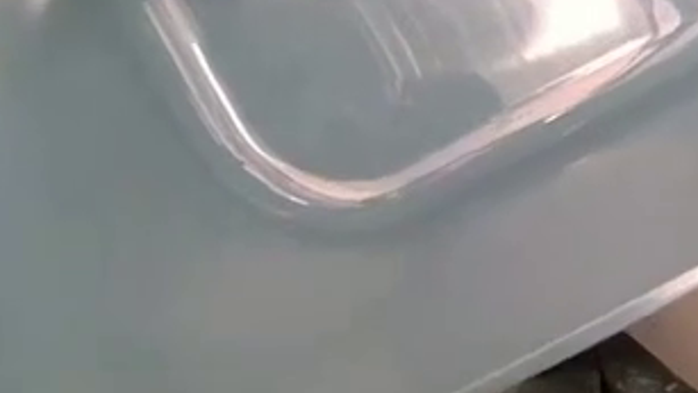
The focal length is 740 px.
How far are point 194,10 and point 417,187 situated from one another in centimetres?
7.2

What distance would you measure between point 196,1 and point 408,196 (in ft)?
0.240

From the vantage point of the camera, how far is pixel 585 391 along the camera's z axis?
3.18 inches

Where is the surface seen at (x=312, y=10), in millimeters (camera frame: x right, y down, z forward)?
(-8, -48, 198)

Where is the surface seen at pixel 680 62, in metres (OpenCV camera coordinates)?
(0.085, -0.035, 0.180)

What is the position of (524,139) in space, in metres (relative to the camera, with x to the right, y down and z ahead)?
(0.045, -0.015, 0.188)

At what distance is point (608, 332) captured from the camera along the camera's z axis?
93 mm

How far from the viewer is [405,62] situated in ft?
0.640

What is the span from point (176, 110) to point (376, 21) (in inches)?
2.19

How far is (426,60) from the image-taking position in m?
0.194

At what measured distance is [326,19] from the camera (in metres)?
0.197

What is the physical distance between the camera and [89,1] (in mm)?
203

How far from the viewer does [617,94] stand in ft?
0.603

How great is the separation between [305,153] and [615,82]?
0.083 m

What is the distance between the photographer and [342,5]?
0.197 meters

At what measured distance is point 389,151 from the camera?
0.196m
